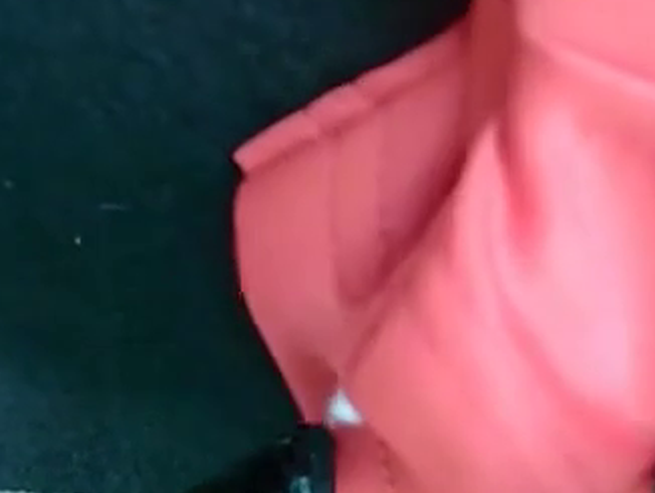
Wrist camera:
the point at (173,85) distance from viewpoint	10.8 centimeters
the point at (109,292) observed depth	12.7 centimeters
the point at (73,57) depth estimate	10.8 centimeters
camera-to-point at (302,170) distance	11.4 centimeters
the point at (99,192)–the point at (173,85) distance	1.9 centimeters
